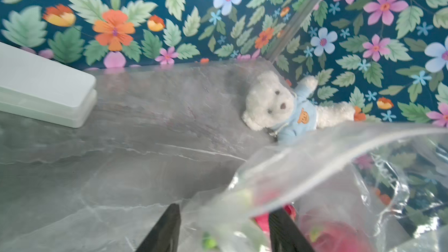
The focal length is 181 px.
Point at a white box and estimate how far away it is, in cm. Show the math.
Pixel: (33, 82)
Edges: (26, 116), (39, 56)
Apparent size = sqrt((39 - 26)^2 + (116 - 56)^2) = 61 px
Physical size ≈ 8.6 cm
Distance = focal length * physical size / apparent size = 181 * 8.6 / 61 = 25.5 cm
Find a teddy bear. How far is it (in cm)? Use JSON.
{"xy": [280, 108], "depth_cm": 43.2}
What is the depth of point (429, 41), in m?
0.47
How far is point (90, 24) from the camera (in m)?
0.33
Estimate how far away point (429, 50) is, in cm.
47.6
